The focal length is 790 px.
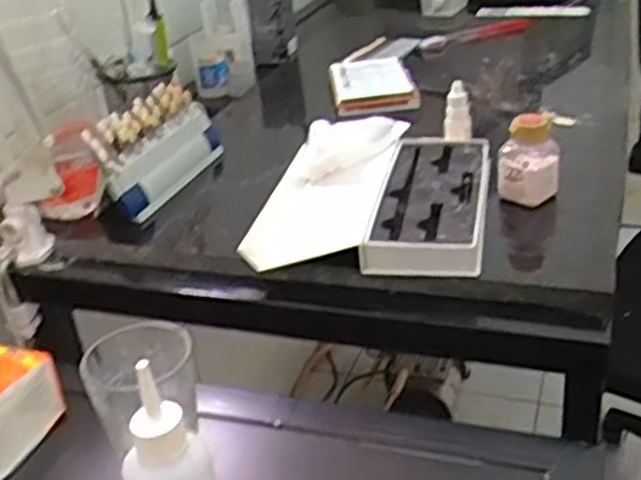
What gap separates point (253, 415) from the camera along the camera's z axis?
22.81 inches

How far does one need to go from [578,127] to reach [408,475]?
486mm

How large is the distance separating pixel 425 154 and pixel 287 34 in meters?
0.528

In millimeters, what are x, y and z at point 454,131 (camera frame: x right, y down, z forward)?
(129, -104, 753)

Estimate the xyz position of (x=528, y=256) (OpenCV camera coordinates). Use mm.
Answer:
(190, 15, 716)

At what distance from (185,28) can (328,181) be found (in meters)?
0.439

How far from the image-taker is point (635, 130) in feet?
4.072

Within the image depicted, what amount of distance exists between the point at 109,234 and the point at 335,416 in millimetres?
303

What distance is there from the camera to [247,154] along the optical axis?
1157 mm

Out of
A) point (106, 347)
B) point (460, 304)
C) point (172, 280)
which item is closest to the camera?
point (106, 347)

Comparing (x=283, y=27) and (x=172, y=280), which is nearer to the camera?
(x=172, y=280)

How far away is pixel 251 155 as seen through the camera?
1158 mm

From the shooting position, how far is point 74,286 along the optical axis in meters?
0.675

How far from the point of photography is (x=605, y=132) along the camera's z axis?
2.810 feet

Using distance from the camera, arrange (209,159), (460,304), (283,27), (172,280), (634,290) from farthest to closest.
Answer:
(634,290) → (283,27) → (209,159) → (172,280) → (460,304)

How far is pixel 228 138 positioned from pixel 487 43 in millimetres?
424

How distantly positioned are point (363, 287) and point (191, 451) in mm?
227

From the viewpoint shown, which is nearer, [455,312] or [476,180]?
[455,312]

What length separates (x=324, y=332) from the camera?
61.1cm

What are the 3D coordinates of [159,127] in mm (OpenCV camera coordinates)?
(-156, -109, 773)

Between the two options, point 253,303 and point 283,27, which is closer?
point 253,303

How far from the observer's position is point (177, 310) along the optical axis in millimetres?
656

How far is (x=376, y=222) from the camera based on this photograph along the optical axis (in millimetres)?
617
